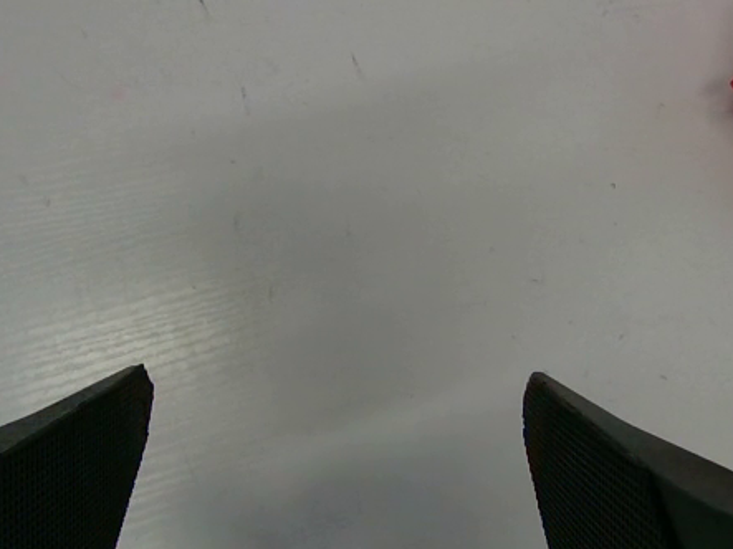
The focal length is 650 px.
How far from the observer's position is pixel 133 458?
139 millimetres

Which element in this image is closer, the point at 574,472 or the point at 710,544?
the point at 710,544

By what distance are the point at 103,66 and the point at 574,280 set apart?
10.75 inches

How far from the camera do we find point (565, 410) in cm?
11.8

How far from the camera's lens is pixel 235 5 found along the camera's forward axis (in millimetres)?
352

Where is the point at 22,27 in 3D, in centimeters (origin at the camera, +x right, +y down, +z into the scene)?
(-17.3, -12.4, 32.6)

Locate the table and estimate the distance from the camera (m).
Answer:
[328,103], 0.351 m

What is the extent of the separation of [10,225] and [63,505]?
9.43 inches

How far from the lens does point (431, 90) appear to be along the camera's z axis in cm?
36.5

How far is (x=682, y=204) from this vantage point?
0.384 metres

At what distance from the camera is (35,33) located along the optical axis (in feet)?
1.072

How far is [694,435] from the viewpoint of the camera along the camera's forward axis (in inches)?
13.97

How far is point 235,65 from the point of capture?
345 millimetres

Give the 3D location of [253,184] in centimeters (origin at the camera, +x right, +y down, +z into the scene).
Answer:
(-5.8, -4.6, 33.3)

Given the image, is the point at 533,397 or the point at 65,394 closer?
the point at 533,397

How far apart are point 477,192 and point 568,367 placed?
0.351 feet

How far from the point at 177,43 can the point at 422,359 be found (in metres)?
0.208
